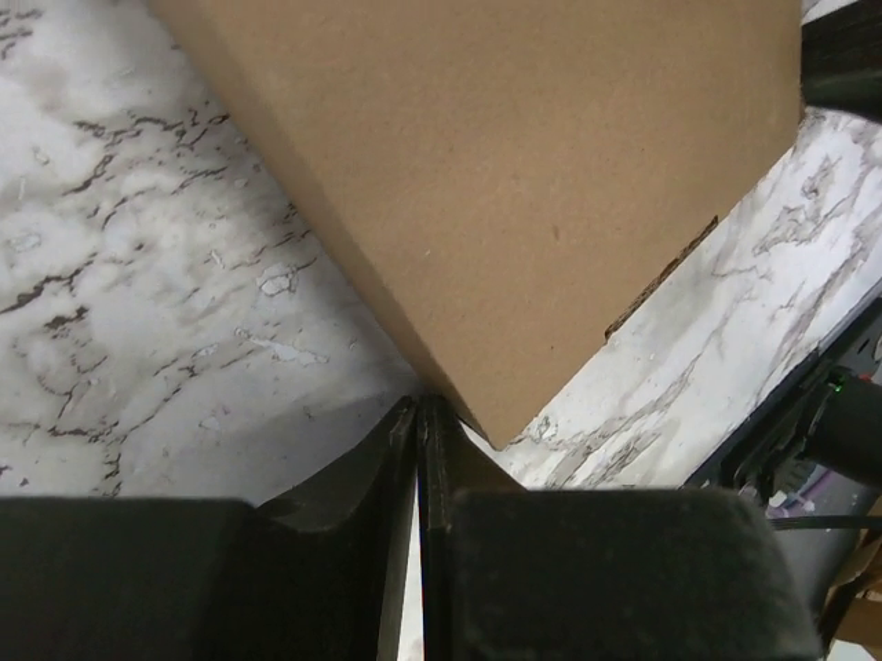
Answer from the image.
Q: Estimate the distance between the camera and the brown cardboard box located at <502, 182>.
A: 10.1 cm
